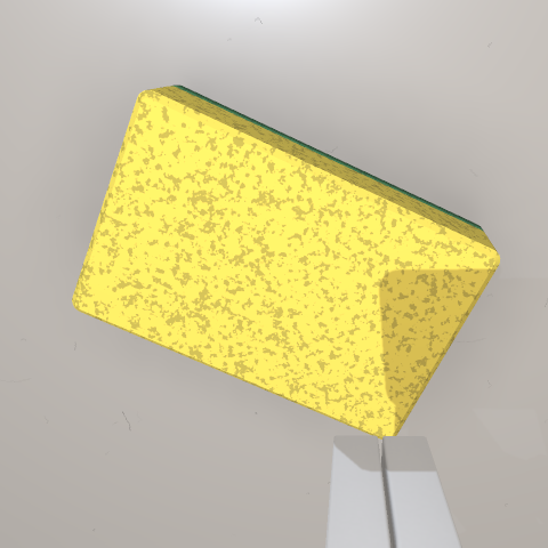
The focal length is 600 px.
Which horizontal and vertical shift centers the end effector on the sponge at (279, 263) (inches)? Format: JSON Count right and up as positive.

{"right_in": -1, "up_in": 1}

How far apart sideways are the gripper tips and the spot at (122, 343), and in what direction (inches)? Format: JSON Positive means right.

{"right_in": -4}

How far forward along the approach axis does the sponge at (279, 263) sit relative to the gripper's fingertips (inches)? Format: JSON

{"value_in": 3}

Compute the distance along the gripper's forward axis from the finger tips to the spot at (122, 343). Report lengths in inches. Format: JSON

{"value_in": 4}

